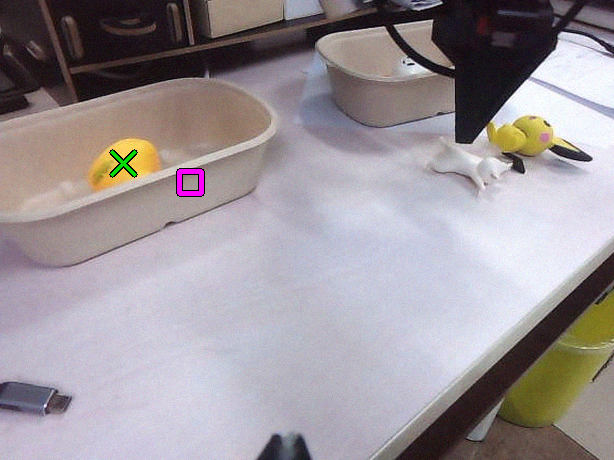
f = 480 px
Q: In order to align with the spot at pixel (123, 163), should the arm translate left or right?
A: left
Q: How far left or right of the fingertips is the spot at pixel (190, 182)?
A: left by 79 mm
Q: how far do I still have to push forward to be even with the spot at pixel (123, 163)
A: approximately 222 mm
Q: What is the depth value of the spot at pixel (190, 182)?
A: approximately 286 mm
